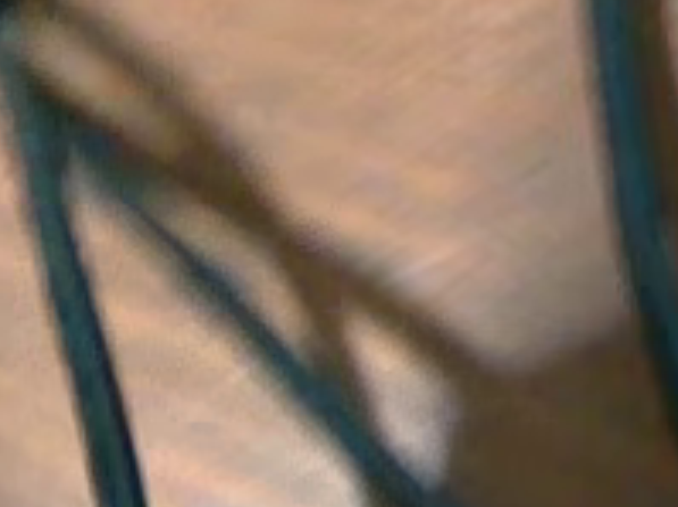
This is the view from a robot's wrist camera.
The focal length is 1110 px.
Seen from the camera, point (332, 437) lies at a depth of 0.119 m.
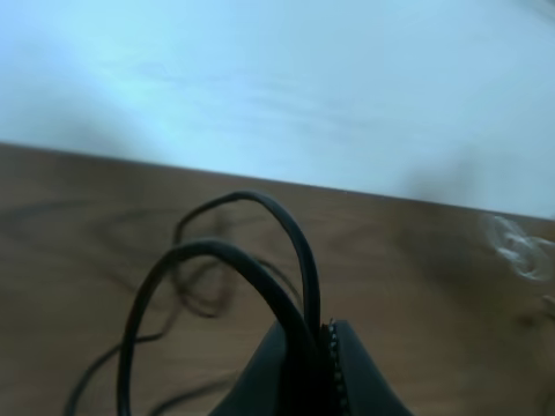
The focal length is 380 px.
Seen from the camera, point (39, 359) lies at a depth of 0.349 m.
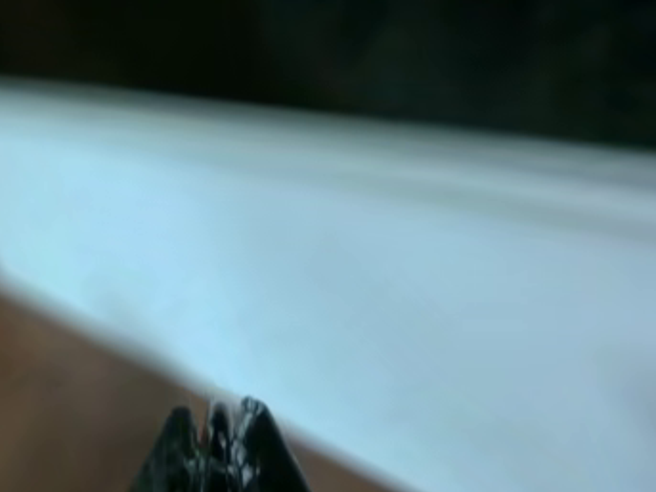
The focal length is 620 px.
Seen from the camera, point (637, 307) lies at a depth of 0.417 m.
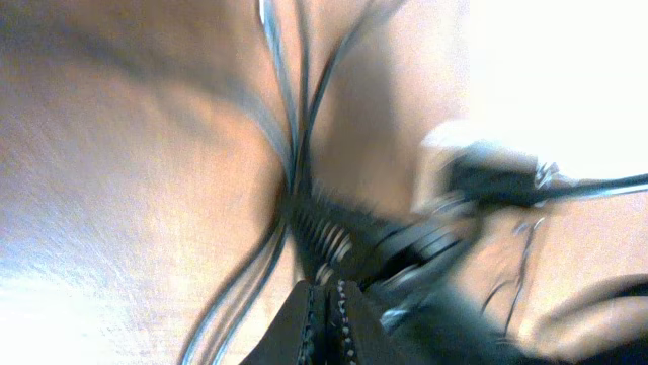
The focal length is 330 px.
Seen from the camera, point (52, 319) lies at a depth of 0.145 m.
